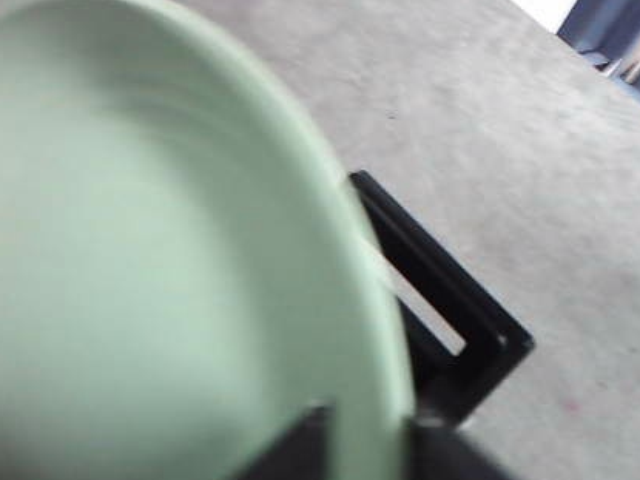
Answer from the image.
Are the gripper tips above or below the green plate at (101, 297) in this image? below
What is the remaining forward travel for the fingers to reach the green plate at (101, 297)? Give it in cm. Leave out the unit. 4.0
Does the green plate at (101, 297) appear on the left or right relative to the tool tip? left
